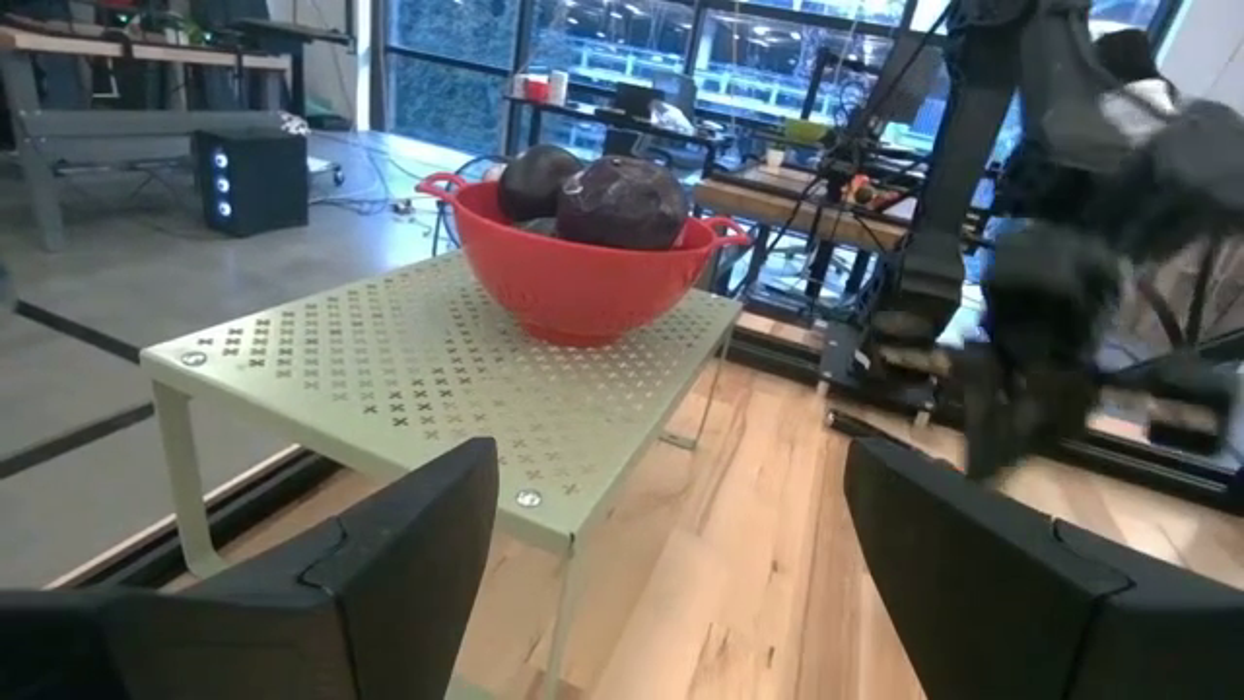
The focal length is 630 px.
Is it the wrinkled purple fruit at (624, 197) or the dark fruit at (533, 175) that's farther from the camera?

The dark fruit

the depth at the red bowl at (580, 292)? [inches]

12.3in

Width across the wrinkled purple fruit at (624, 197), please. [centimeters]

6.4cm

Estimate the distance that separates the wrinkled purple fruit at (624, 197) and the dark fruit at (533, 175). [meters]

0.096m

